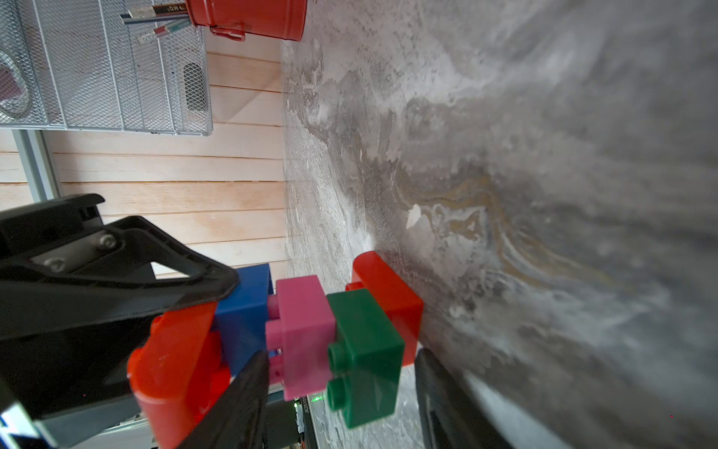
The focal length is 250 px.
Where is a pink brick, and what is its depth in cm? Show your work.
Position in the image: (303, 331)
Edges: (266, 341), (335, 334)
Size in the image = √((335 − 266)² + (341 − 334)²) = 69 px
Actual size ≈ 2.2 cm
Distance = focal length × actual size ÷ size in the image = 250 × 2.2 ÷ 69 = 8.0 cm
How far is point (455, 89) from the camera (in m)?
0.079
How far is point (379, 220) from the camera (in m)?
0.136
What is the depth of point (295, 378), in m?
0.086
